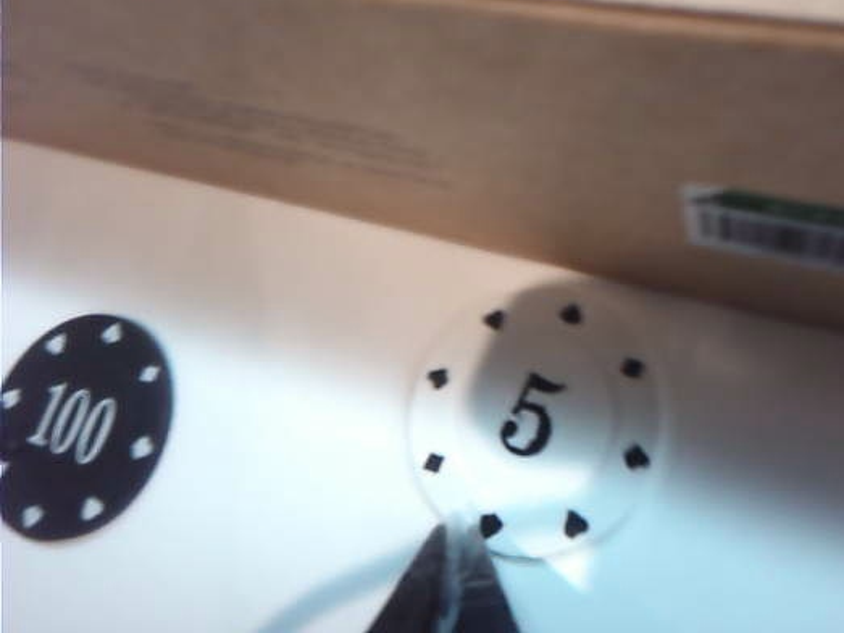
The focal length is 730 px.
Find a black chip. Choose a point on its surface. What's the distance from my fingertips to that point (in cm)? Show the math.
Where the fingertips would meet: pixel (457, 529), depth ≈ 9.6 cm
Black chip: pixel (87, 394), depth ≈ 13.1 cm
Forward = object depth - fingertip depth = 13.1 - 9.6 = 3.5 cm
Right of the fingertips ≈ -6.9 cm
Down from the fingertips ≈ -1.0 cm
Straight-line distance = √(forward² + right² + down²) = √(3.5² + (-6.9)² + (-1.0)²) = 7.8 cm
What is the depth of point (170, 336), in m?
0.132
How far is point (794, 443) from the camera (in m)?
0.101
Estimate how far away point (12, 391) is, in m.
0.136
